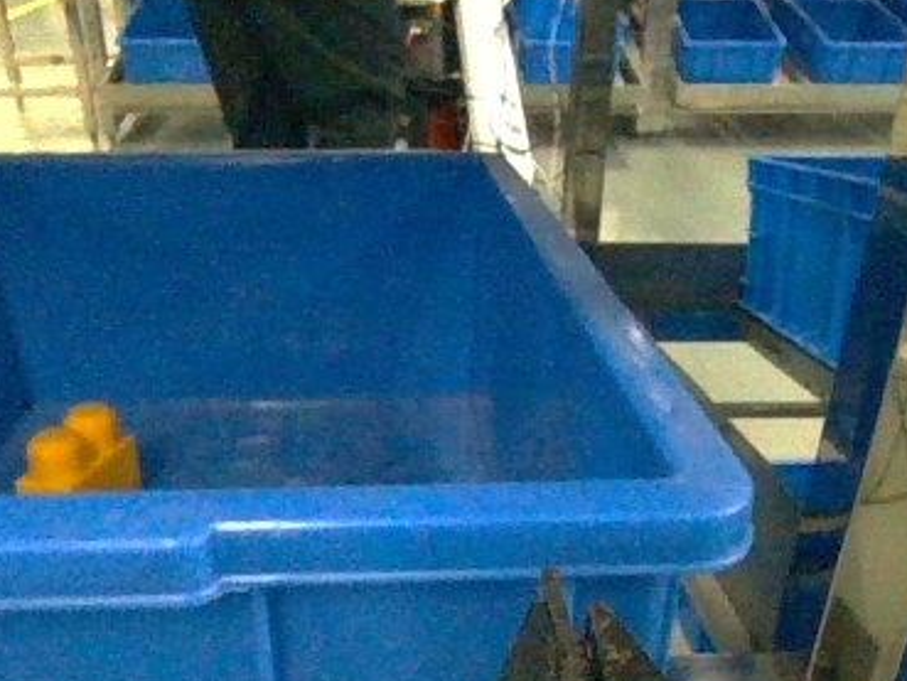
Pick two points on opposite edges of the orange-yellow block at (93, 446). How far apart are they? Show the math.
True size ~ 5.7 cm
Edges: (28, 450), (136, 445)
Size in the image = sqrt((136 - 28)**2 + (450 - 445)**2) = 108 px
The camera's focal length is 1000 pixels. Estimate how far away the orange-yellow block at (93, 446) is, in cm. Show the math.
Distance from the camera = focal length * true size / size in the image = 1000 * 5.7 / 108 = 52.8 cm
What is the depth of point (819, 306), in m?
0.917
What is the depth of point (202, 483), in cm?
58.5
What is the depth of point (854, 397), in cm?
34.9
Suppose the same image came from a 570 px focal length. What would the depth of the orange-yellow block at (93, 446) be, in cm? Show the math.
Distance from the camera = focal length * true size / size in the image = 570 * 5.7 / 108 = 30.1 cm
